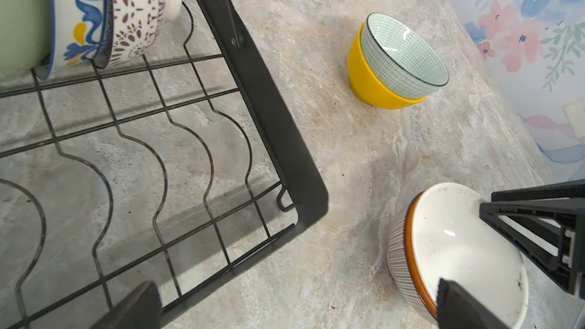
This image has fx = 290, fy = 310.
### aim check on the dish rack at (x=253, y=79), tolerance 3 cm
no

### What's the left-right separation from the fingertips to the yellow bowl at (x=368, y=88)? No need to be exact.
right by 7 cm

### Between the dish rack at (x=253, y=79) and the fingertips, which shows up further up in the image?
the dish rack at (x=253, y=79)

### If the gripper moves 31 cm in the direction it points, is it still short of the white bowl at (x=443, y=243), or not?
no

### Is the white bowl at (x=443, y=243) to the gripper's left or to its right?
right

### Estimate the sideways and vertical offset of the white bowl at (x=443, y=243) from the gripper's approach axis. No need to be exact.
right by 13 cm; down by 12 cm

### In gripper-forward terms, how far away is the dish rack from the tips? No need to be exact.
about 17 cm

